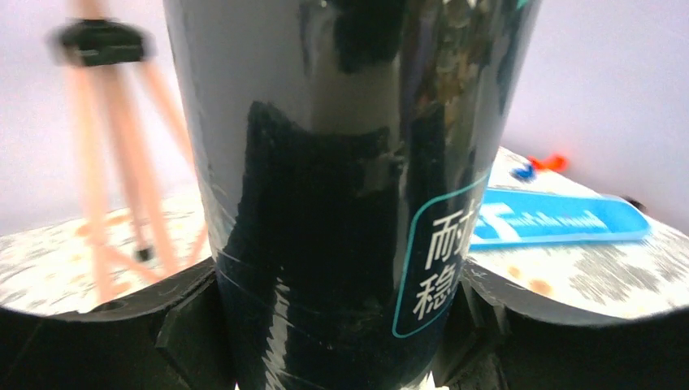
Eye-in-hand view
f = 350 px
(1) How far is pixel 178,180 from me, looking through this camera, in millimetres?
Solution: 633 mm.
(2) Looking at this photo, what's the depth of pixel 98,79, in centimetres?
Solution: 26.2 cm.
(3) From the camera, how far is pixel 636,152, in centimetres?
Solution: 63.7 cm.
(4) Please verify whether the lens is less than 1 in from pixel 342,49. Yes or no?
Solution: No.
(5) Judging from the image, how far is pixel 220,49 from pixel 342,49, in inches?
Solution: 0.7 in.
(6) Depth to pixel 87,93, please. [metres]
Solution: 0.256 m.
